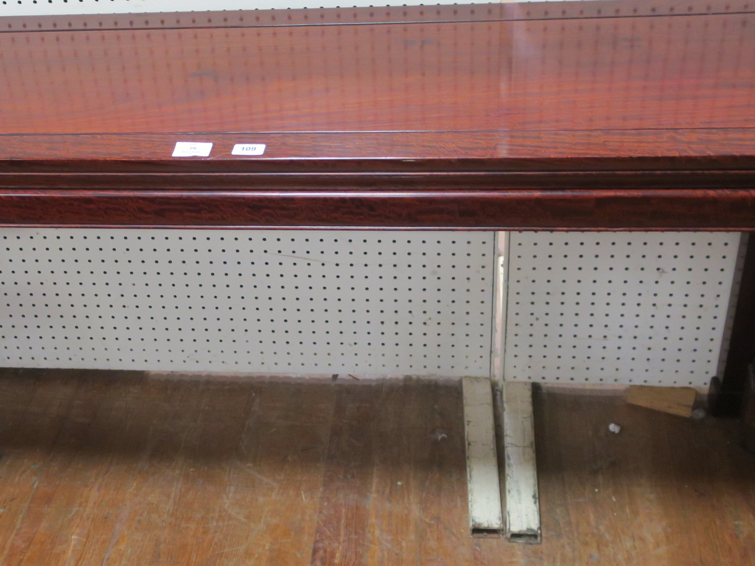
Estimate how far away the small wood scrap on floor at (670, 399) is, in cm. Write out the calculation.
Edge pixels: (626, 398), (703, 407)
Real size ≈ 16.6 cm
Size in the image = √((703 - 626)² + (407 - 398)²) = 78 px
Focal length ≈ 1060 px
Depth = focal length · real size / size in the image = 1060 · 16.6 / 78 = 225.6 cm
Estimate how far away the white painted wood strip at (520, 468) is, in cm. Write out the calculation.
Edge pixels: (517, 381), (523, 536)
Real size ≈ 31.1 cm
Size in the image = √((523 - 517)² + (536 - 381)²) = 155 px
Depth = focal length · real size / size in the image = 1060 · 31.1 / 155 = 212.7 cm
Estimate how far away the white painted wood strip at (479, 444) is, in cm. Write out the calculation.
Edge pixels: (475, 377), (487, 532)
Real size ≈ 31.9 cm
Size in the image = √((487 - 475)² + (532 - 377)²) = 155 px
Depth = focal length · real size / size in the image = 1060 · 31.9 / 155 = 218.2 cm
